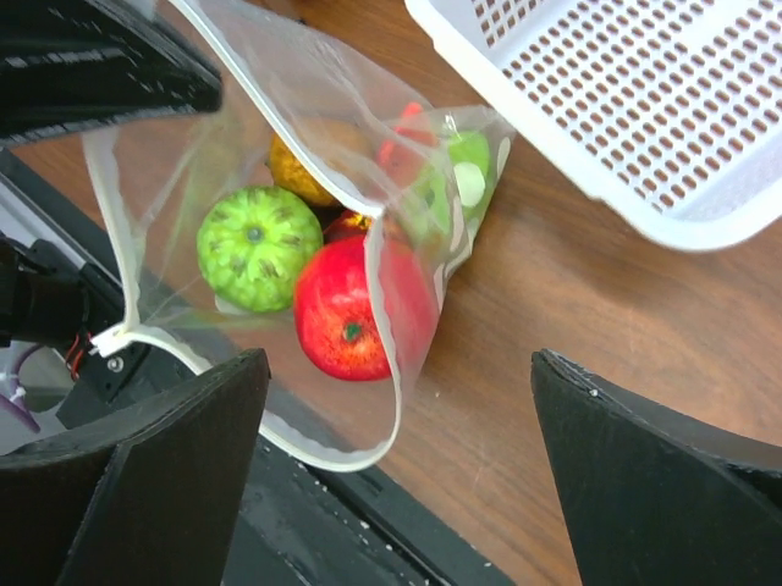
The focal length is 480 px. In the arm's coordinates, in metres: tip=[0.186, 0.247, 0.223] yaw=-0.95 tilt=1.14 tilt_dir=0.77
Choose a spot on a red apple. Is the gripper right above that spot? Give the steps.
Red apple: at (332, 310)
Spot straight below the gripper: (491, 393)
Error right in the image ~ -0.051 m
Error up in the image ~ 0.032 m
Image right, in the arm's axes = (cos(yaw), sin(yaw)) = (cos(-0.95), sin(-0.95)) = (0.582, -0.813)
Image up, in the arm's axes = (-sin(yaw), cos(yaw)) = (0.813, 0.582)
Move = error right * image right + error up * image up = -0.051 * (0.582, -0.813) + 0.032 * (0.813, 0.582) = (-0.004, 0.060) m
Goal = tip + move = (0.186, 0.247) + (-0.004, 0.060) = (0.182, 0.307) m
Length of the move = sqrt((-0.004)**2 + 0.060**2) = 0.060 m
Lined up (within 0.02 m)? 0.060 >= 0.02, so no
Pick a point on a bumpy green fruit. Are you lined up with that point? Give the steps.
Bumpy green fruit: at (262, 235)
Spot straight below the gripper: (491, 393)
Error right in the image ~ -0.102 m
Error up in the image ~ 0.080 m
Image right, in the arm's axes = (cos(yaw), sin(yaw)) = (cos(-0.95), sin(-0.95)) = (0.582, -0.813)
Image up, in the arm's axes = (-sin(yaw), cos(yaw)) = (0.813, 0.582)
Move = error right * image right + error up * image up = -0.102 * (0.582, -0.813) + 0.080 * (0.813, 0.582) = (0.006, 0.129) m
Goal = tip + move = (0.186, 0.247) + (0.006, 0.129) = (0.192, 0.376) m
Length of the move = sqrt(0.006**2 + 0.129**2) = 0.129 m
Lined up (within 0.02 m)? 0.129 >= 0.02, so no
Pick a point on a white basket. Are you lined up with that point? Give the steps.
White basket: at (650, 98)
Spot straight below the gripper: (491, 393)
Error right in the image ~ 0.125 m
Error up in the image ~ 0.206 m
Image right, in the arm's axes = (cos(yaw), sin(yaw)) = (cos(-0.95), sin(-0.95)) = (0.582, -0.813)
Image up, in the arm's axes = (-sin(yaw), cos(yaw)) = (0.813, 0.582)
Move = error right * image right + error up * image up = 0.125 * (0.582, -0.813) + 0.206 * (0.813, 0.582) = (0.240, 0.018) m
Goal = tip + move = (0.186, 0.247) + (0.240, 0.018) = (0.426, 0.265) m
Length of the move = sqrt(0.240**2 + 0.018**2) = 0.241 m
Lined up (within 0.02 m)? 0.241 >= 0.02, so no
